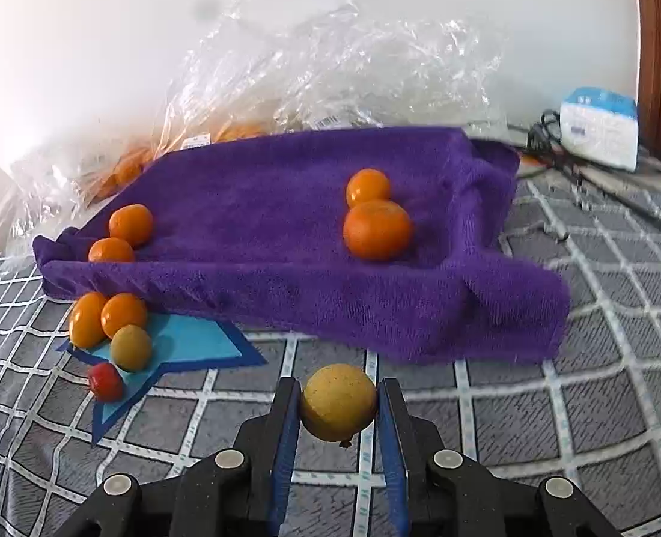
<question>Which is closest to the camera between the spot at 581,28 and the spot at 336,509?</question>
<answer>spot at 336,509</answer>
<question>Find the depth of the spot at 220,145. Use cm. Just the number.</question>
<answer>37.7</answer>
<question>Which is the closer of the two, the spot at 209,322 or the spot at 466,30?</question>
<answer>spot at 209,322</answer>
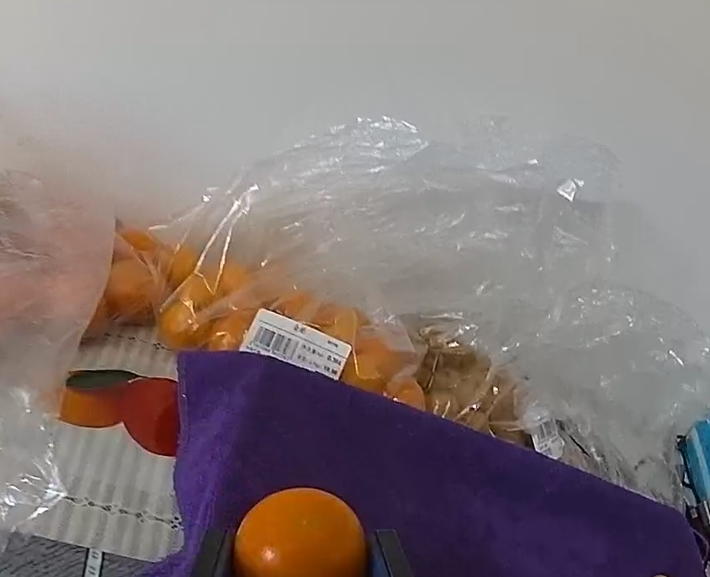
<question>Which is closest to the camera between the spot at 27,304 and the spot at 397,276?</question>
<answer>spot at 27,304</answer>
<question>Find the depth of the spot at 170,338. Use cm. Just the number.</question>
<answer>27.9</answer>
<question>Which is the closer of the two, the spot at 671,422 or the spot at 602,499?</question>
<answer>spot at 602,499</answer>
